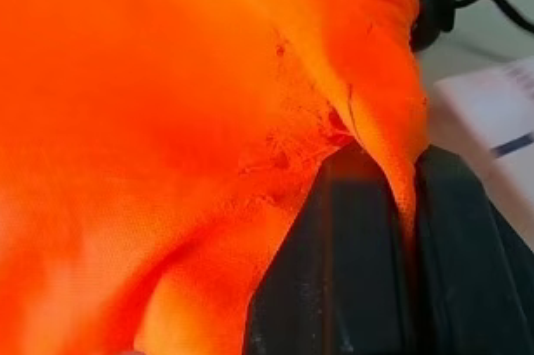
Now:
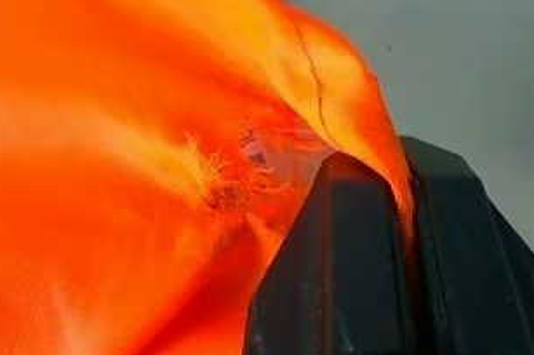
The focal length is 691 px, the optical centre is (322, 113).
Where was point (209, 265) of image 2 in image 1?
hidden
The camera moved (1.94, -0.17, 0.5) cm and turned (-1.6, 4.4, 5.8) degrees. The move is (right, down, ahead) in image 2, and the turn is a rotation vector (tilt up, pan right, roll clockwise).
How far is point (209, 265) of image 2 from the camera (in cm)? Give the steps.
Match in image 1: hidden, so can't triangulate
Depth by eye ~ 10.4 cm
